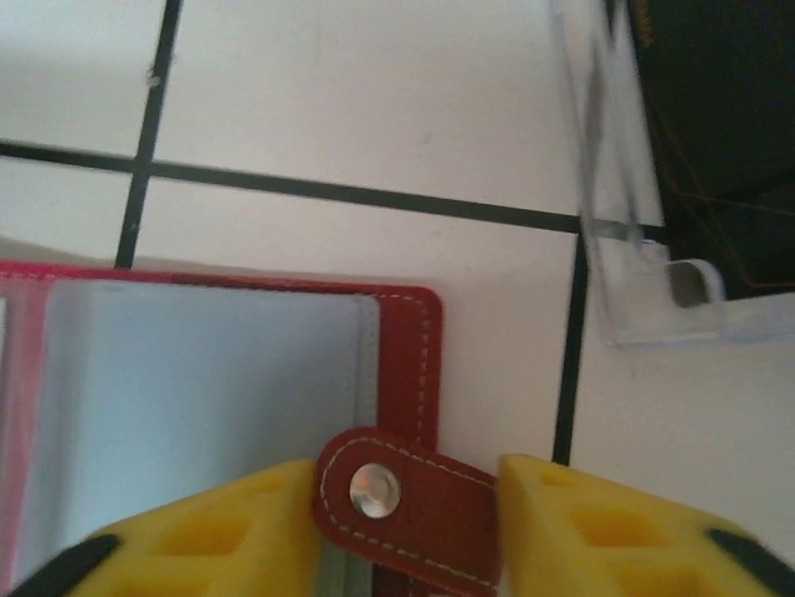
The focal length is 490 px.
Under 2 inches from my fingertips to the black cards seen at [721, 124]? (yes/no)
no
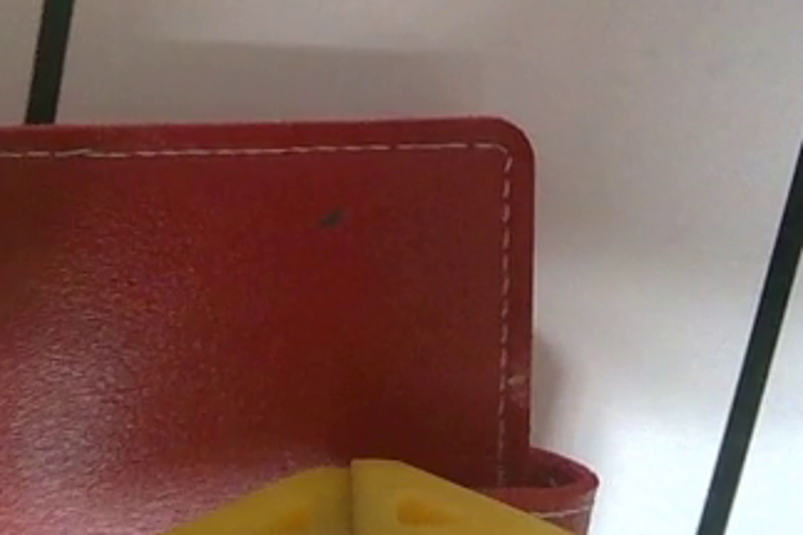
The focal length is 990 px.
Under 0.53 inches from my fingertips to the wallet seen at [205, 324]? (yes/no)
no
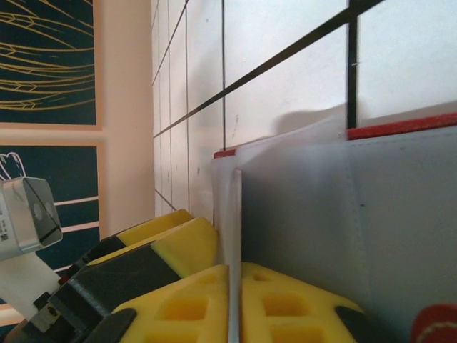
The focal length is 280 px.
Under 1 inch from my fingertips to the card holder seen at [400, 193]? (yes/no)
no
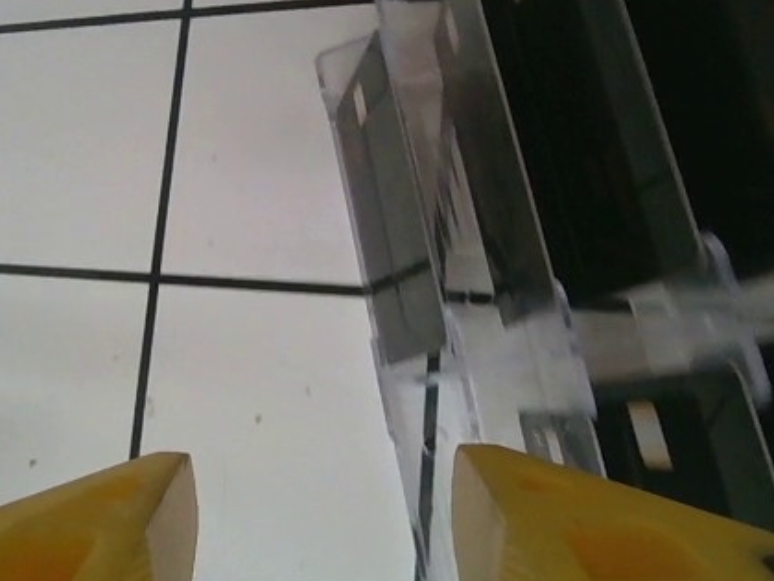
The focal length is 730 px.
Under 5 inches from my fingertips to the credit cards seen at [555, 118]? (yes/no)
yes
